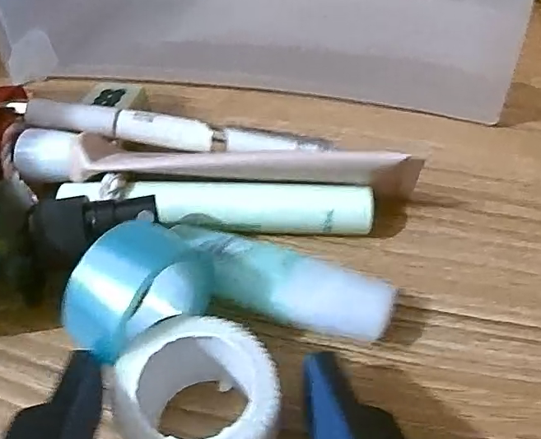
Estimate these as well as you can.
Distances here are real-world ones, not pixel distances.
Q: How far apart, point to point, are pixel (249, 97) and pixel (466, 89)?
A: My estimate is 9.8 centimeters.
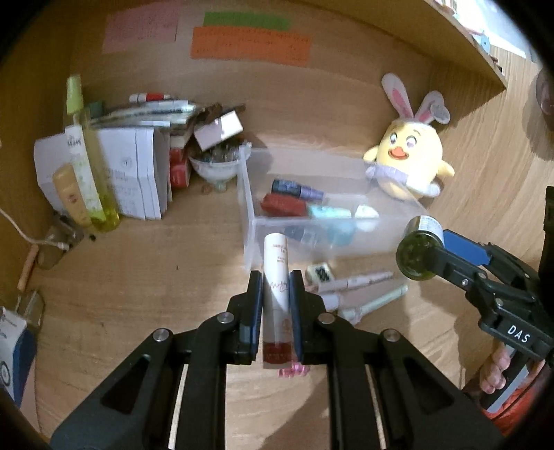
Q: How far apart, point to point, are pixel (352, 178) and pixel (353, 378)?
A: My estimate is 37.1 centimeters.
